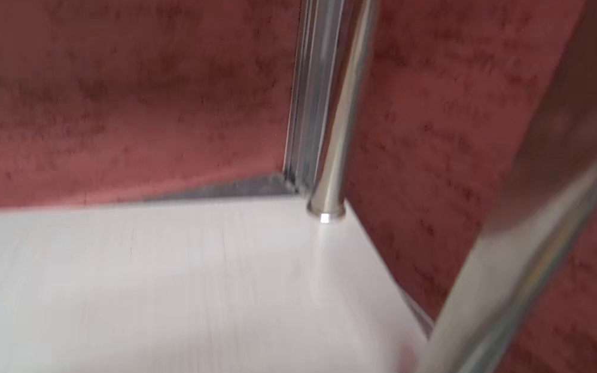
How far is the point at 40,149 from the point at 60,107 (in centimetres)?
4.9

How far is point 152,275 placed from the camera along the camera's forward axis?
25.2cm

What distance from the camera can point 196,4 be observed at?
0.408 meters

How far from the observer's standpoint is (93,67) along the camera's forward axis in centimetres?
37.8

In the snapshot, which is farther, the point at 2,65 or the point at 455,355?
the point at 2,65

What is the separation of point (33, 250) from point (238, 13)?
30.7cm

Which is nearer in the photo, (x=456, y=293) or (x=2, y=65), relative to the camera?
(x=456, y=293)

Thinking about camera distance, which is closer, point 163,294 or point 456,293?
point 456,293

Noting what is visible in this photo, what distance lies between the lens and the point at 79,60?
14.47 inches

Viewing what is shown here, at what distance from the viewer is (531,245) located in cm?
15.5

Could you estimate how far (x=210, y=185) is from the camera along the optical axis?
499 millimetres

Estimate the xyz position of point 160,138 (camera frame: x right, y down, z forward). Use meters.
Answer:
(-0.162, -0.053, 0.451)

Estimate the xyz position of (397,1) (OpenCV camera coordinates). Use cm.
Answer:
(7.9, -15.0, 39.7)

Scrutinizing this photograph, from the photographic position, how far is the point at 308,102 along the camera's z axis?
19.74 inches

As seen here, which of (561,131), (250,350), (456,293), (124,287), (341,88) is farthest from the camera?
(341,88)

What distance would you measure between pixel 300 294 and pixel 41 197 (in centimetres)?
32.9

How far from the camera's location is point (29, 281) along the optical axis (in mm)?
228

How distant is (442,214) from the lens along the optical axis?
1.267 ft

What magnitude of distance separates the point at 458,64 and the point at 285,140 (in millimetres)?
237

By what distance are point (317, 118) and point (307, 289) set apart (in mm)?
283

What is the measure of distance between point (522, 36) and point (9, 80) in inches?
16.31

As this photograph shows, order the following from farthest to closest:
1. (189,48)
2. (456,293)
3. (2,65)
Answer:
1. (189,48)
2. (2,65)
3. (456,293)

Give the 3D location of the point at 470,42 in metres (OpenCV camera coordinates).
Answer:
(0.118, -0.097, 0.342)
